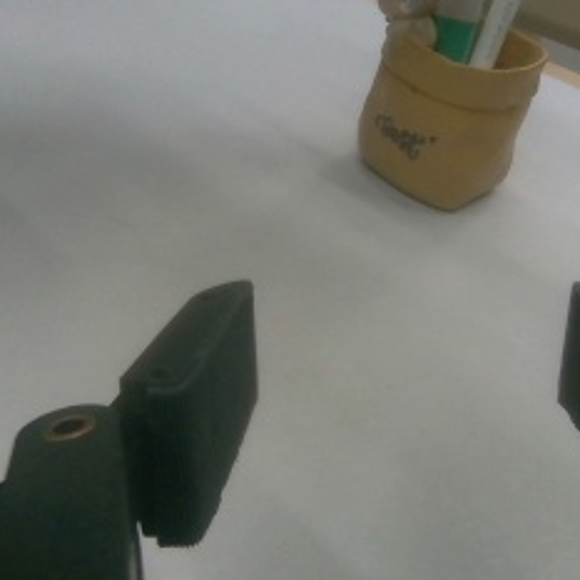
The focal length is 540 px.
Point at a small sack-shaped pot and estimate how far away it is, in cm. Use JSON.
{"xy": [446, 108], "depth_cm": 24.9}
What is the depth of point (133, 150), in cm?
28.7
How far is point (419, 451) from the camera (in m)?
0.181
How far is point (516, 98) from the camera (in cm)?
25.0
